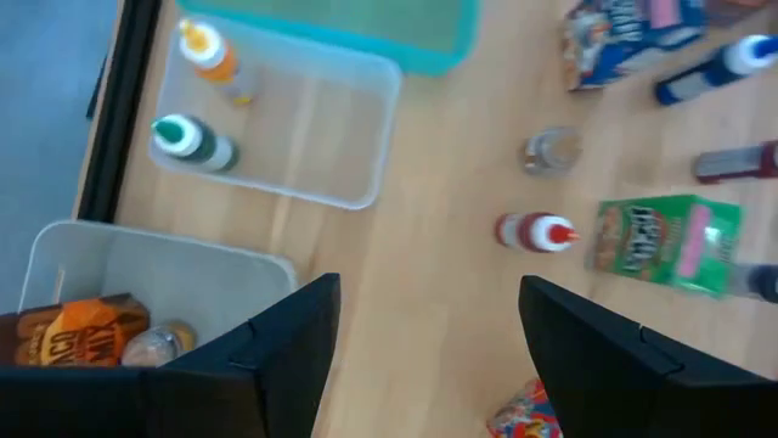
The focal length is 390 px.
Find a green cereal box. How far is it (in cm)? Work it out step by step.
Position in the image: (665, 241)
Edge pixels: (597, 221), (732, 252)
Apparent size = √((732 − 597)² + (252 − 221)²) = 139 px
True size ≈ 12.0 cm
Distance = focal length × true size ÷ apparent size = 390 × 12.0 ÷ 139 = 33.7 cm
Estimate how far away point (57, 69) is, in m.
1.14
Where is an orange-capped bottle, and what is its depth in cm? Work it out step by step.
Position in the image: (207, 49)
Edge pixels: (201, 75), (231, 45)
Apparent size = √((231 − 201)² + (75 − 45)²) = 42 px
True size ≈ 3.3 cm
Distance = focal length × true size ÷ apparent size = 390 × 3.3 ÷ 42 = 30.6 cm
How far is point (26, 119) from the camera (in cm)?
112.7
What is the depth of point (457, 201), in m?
0.40
